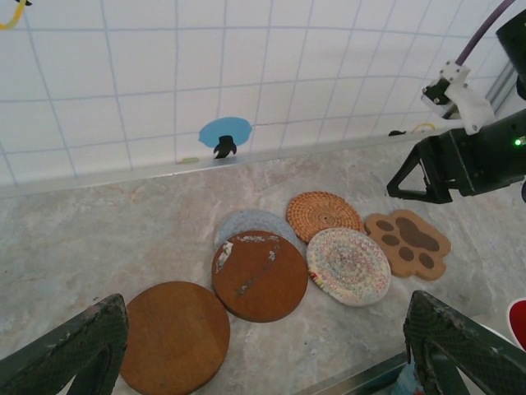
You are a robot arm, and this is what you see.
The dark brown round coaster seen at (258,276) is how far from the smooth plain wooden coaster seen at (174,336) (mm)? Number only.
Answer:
106
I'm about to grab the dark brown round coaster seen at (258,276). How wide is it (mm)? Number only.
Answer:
108
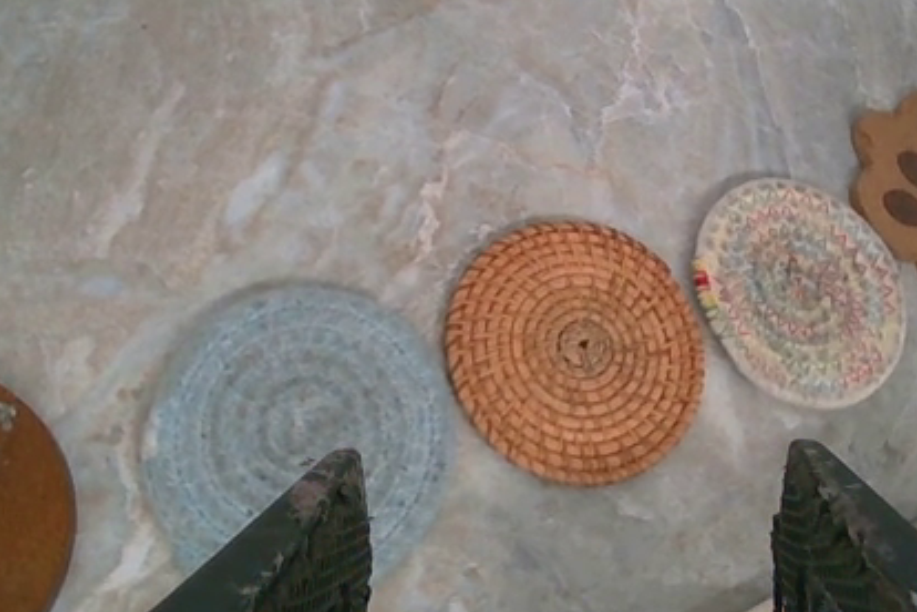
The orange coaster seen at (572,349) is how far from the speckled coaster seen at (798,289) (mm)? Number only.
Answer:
111
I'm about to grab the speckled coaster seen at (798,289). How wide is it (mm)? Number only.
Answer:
106
